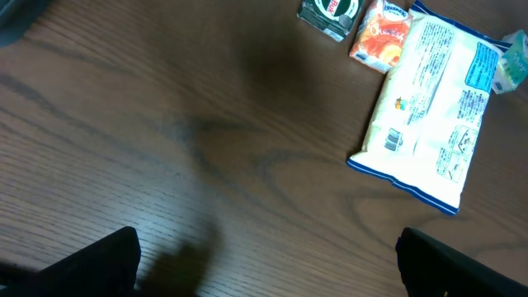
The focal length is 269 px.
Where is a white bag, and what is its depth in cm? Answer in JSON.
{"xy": [433, 107], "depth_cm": 29.8}
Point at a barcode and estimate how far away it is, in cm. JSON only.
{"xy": [394, 138], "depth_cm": 29.5}
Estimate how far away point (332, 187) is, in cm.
30.8
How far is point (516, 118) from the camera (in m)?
0.390
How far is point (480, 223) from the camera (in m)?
0.360
